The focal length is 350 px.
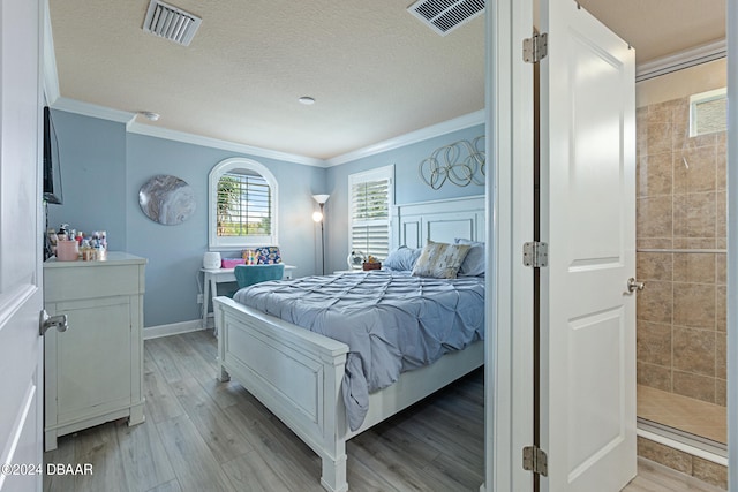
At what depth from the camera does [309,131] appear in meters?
4.23

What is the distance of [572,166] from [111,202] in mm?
4002

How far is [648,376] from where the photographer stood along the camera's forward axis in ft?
8.23

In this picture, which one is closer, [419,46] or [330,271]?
[419,46]

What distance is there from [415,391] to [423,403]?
479mm

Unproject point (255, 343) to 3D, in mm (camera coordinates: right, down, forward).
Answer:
(-768, 662, 2340)

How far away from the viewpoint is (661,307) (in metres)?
2.47

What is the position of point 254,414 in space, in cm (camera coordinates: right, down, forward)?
(-77, 113, 232)

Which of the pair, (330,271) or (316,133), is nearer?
(316,133)

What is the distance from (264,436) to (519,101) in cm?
221

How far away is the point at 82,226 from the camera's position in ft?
10.9

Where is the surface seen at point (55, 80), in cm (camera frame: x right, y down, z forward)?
(-257, -136, 284)

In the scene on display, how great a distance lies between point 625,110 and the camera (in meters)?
1.68

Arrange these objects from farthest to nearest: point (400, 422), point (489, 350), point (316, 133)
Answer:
point (316, 133)
point (400, 422)
point (489, 350)

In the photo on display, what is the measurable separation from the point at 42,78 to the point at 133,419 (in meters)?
2.07

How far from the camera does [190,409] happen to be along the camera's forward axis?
238cm

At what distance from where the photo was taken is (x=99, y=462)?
1836 mm

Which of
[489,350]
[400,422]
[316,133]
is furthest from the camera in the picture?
[316,133]

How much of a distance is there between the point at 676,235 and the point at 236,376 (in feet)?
10.7

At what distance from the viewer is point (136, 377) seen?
2215 millimetres

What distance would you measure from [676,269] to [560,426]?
71.0 inches

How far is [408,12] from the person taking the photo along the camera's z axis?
2.04 m

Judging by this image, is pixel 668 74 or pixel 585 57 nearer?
pixel 585 57
